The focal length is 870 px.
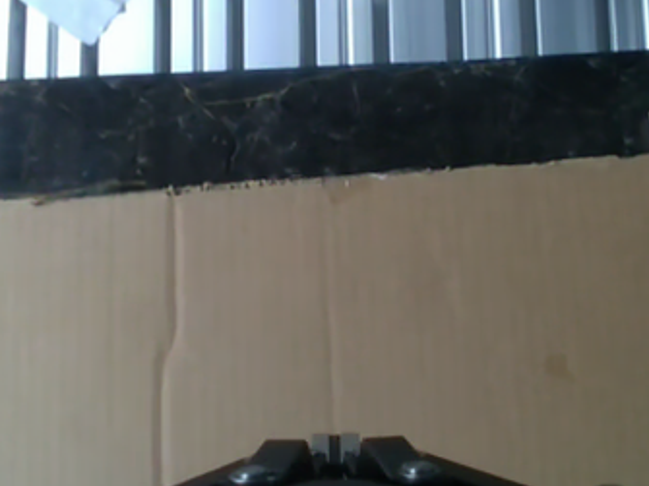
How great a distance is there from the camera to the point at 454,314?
442mm

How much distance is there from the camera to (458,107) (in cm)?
46.1

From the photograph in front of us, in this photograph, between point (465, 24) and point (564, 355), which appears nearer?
point (564, 355)

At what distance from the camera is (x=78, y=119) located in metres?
0.47

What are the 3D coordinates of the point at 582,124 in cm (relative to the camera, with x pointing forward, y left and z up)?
(45.6, -13.6, 6.2)

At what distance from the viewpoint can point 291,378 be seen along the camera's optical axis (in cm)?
44.3

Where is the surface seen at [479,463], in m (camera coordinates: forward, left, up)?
(0.432, -0.076, -0.108)

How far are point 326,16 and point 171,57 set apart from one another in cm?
8.7

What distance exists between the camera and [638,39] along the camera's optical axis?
46.1cm

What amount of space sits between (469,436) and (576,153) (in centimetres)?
15.6

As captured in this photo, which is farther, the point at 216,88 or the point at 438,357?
the point at 216,88

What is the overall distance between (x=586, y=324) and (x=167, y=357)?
0.21 meters

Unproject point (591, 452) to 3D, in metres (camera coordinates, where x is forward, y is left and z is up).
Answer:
(0.429, -0.131, -0.102)

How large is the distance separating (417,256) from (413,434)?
0.290 feet

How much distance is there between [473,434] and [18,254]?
25.0 centimetres

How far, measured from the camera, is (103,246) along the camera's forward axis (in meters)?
0.46

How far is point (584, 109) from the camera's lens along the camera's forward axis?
0.46 meters

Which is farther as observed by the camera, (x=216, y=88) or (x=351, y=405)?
(x=216, y=88)

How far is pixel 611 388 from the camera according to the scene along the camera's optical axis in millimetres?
432

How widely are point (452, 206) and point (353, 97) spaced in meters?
0.08

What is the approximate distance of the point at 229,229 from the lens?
45.5cm
